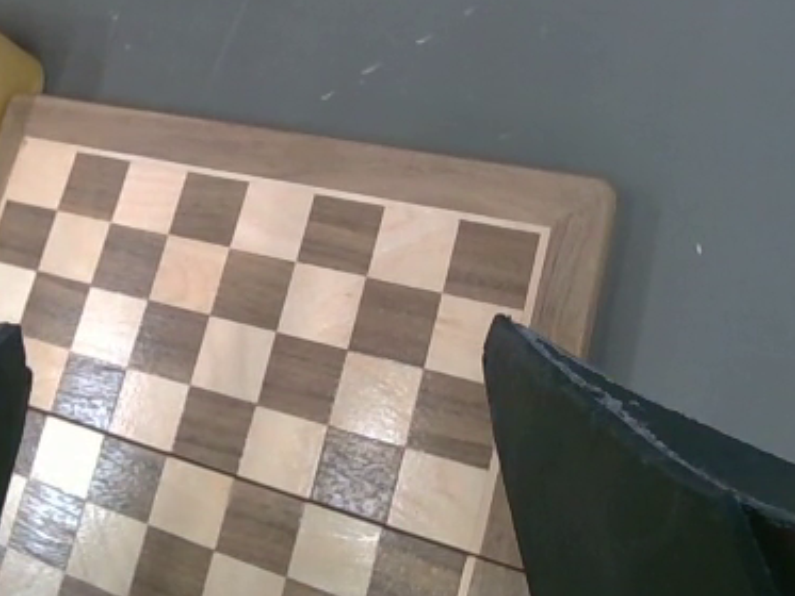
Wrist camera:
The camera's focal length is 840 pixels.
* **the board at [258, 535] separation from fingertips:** 195 mm
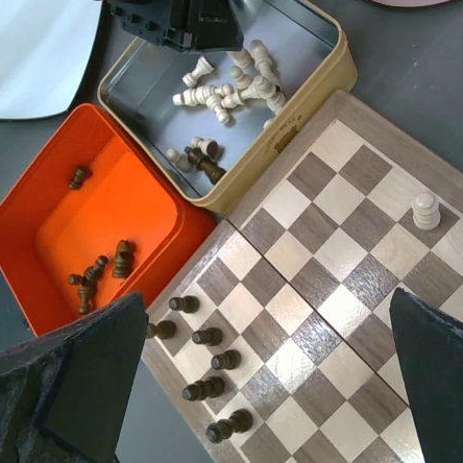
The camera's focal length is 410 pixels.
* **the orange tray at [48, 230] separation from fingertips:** 409 mm
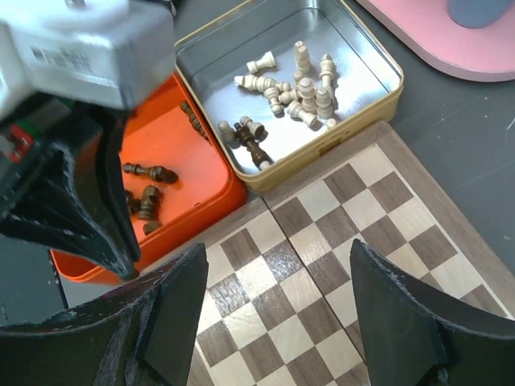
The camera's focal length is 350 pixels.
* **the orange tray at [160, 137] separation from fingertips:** 311 mm
